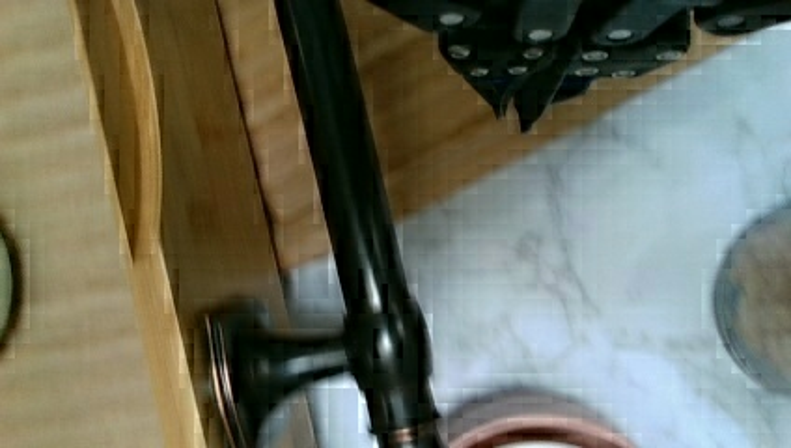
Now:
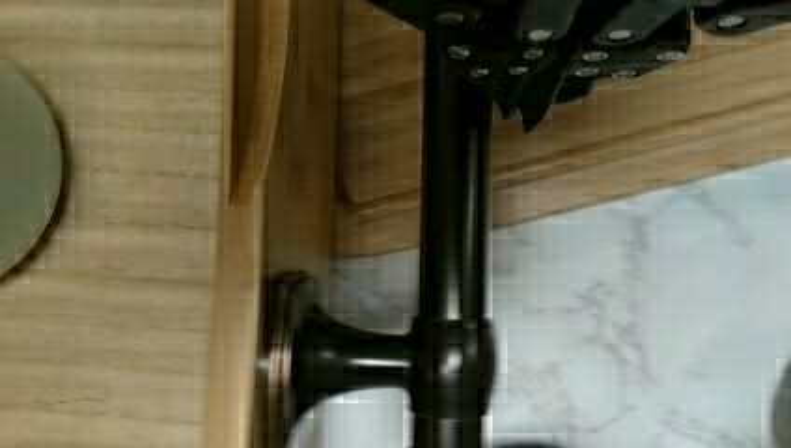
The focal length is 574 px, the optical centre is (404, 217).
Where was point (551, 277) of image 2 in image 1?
[483, 236]
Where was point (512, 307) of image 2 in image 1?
[452, 274]
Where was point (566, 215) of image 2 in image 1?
[484, 177]
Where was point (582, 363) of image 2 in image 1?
[529, 307]
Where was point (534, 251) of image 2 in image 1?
[463, 216]
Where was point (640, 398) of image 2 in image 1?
[588, 327]
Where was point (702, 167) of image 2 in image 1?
[596, 103]
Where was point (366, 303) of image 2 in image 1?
[323, 300]
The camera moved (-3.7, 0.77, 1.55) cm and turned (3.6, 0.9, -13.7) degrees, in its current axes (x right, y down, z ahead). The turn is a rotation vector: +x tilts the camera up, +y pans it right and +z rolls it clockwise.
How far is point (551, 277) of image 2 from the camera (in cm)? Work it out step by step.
Match in image 1: (483, 236)
Lens distortion: small
Without the rotation = (483, 236) rotated by (-3.6, -0.9, 13.7) degrees = (463, 289)
Shift in x = 463 - 551 = -88 px
Pixels from centre = 463 - 404 = 59 px
Depth = (focal length × move right - pixels from centre × move ahead) / shift = (574 × (-3.7) - 59 × 1.55) / (-88) = (-2123.8 - 91.45) / (-88) = -2215.25 / (-88) = 25.2 cm
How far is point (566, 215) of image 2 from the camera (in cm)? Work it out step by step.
Match in image 1: (484, 177)
Lens distortion: small
Without the rotation = (484, 177) rotated by (-3.6, -0.9, 13.7) degrees = (478, 232)
Shift in x = 478 - 566 = -88 px
Pixels from centre = 478 - 404 = 74 px
Depth = (focal length × move right - pixels from centre × move ahead) / shift = (574 × (-3.7) - 74 × 1.55) / (-88) = (-2123.8 - 114.7) / (-88) = -2238.5 / (-88) = 25.4 cm
